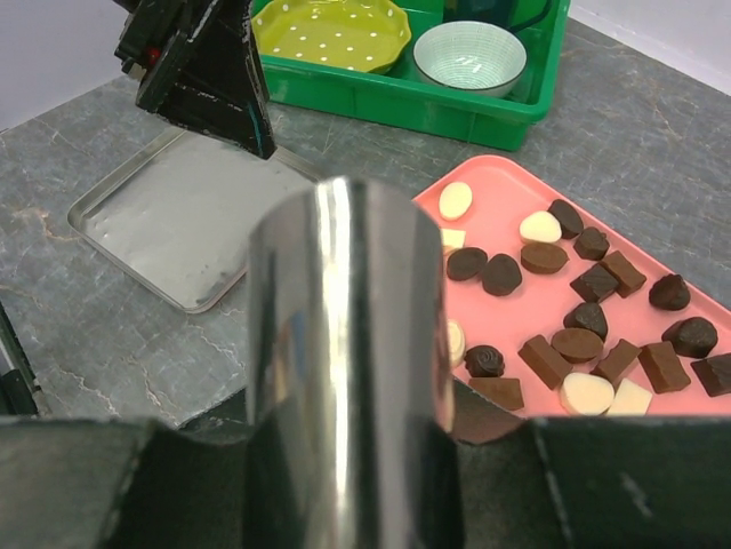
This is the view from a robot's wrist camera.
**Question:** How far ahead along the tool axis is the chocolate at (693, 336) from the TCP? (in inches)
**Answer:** 4 in

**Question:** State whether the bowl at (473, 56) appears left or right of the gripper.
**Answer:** right

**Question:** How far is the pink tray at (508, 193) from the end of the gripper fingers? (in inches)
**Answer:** 13 in

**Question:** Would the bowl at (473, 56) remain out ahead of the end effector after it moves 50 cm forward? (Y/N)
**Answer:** N

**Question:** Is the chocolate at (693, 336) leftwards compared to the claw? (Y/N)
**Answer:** N

